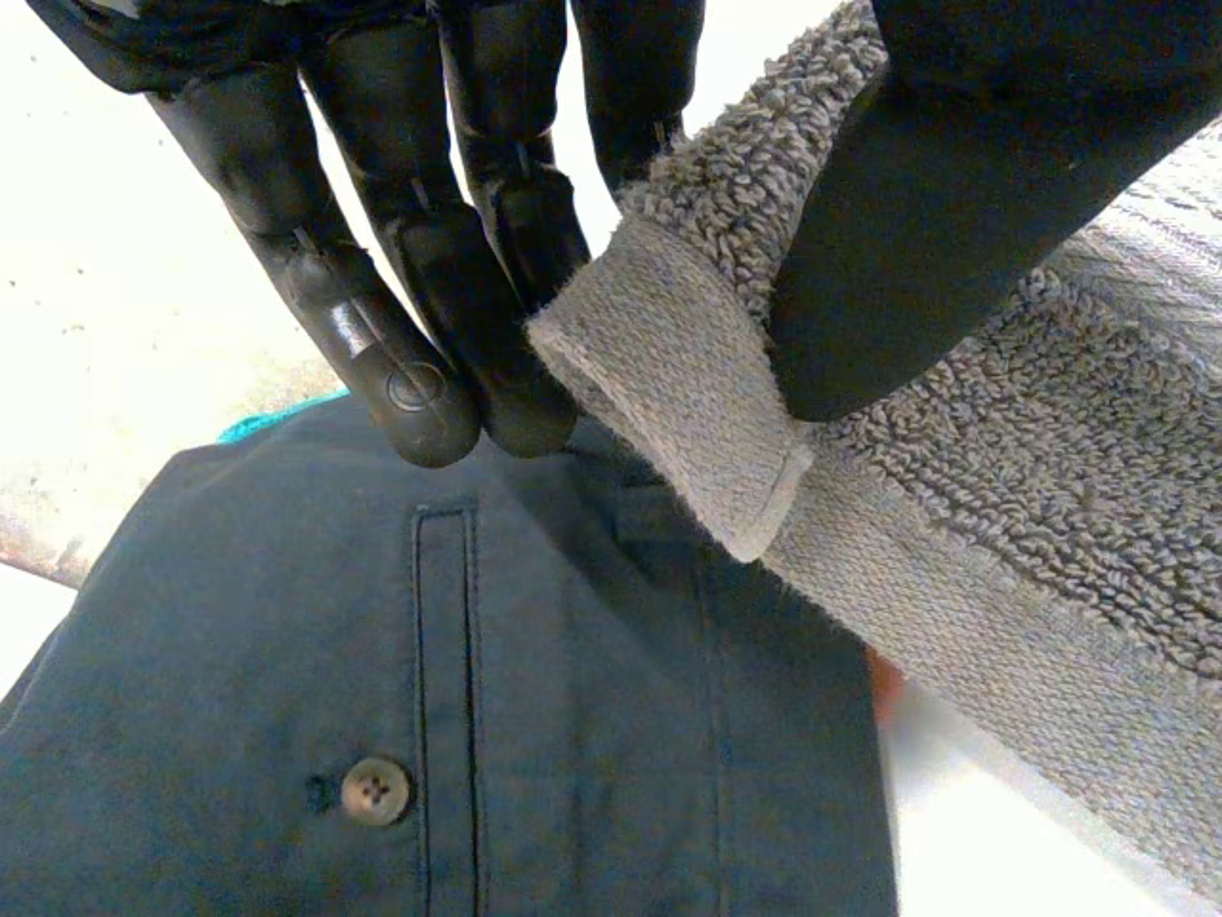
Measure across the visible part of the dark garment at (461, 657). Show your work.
True size ≈ 20.0 cm
Opposite edges: (39, 657), (862, 657)
Apparent size = 862 - 39 = 823 px
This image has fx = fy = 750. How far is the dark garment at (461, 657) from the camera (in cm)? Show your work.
Distance = focal length · true size / apparent size = 750 · 20.0 / 823 = 18.2 cm
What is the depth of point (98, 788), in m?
0.169
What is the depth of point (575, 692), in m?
0.175
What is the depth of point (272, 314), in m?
0.511
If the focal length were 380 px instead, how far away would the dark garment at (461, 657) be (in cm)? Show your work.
Distance = focal length · true size / apparent size = 380 · 20.0 / 823 = 9.2 cm
